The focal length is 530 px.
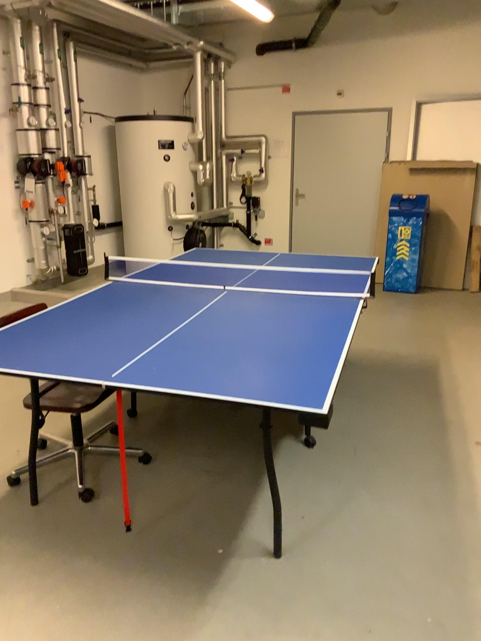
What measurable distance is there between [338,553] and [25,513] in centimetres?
135

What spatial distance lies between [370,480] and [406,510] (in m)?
0.24

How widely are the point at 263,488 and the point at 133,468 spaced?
0.65 metres

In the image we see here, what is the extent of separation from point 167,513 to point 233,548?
0.35 meters

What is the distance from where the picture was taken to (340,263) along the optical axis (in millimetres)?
3438

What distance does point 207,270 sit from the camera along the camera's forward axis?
311 centimetres

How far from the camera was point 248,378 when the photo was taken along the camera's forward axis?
1.81 meters

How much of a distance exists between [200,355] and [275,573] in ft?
2.77

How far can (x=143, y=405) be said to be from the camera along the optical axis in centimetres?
329

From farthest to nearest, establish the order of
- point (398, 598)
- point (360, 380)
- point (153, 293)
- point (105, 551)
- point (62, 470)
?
point (360, 380)
point (153, 293)
point (62, 470)
point (105, 551)
point (398, 598)

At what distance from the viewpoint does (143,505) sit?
2342 mm

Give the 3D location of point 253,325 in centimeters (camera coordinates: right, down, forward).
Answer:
(6, 5, 236)

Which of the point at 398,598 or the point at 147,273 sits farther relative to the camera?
the point at 147,273

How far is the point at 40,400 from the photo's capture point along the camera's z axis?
2477 mm

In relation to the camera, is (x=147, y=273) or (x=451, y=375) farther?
(x=451, y=375)

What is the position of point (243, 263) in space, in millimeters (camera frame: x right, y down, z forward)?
(21, -293, 3086)

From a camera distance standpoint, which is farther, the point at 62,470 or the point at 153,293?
the point at 153,293

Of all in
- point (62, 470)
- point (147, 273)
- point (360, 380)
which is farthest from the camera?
point (360, 380)

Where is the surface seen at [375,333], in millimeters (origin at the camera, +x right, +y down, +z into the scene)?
(1177, 169, 4594)

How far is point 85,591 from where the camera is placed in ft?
6.15

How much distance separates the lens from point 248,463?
268 cm

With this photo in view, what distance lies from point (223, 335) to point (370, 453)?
1.11 metres

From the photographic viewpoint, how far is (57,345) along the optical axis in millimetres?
2156
